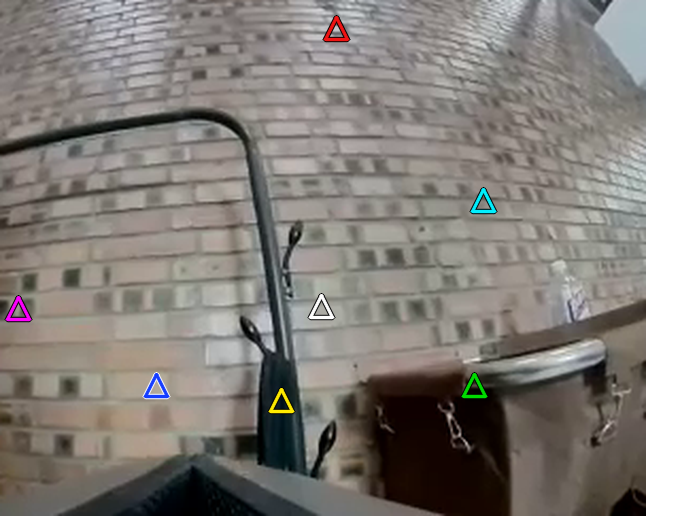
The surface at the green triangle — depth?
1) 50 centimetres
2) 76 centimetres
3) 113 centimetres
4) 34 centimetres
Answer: 4) 34 centimetres
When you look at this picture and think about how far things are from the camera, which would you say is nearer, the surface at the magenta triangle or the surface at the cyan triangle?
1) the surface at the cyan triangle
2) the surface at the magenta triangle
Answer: 2) the surface at the magenta triangle
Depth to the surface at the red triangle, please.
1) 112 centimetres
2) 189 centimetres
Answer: 1) 112 centimetres
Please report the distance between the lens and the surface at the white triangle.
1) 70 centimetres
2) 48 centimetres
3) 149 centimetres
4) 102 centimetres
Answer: 1) 70 centimetres
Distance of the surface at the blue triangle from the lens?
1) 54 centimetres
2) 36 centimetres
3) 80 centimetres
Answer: 1) 54 centimetres
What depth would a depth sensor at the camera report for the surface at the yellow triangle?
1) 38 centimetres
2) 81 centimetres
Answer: 1) 38 centimetres
